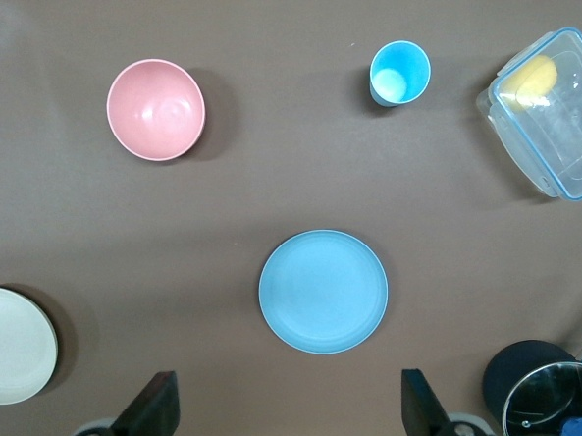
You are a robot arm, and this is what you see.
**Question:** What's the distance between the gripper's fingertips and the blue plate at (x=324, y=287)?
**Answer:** 44.8 cm.

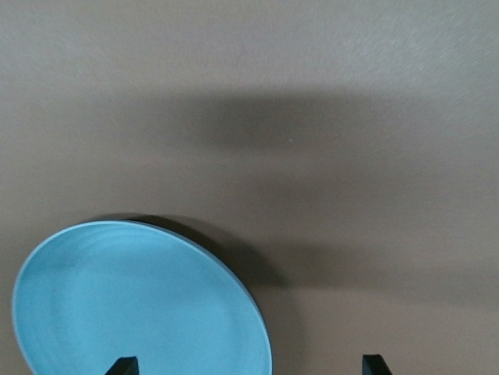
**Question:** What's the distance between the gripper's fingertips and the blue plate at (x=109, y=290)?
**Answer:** 17.7 cm.

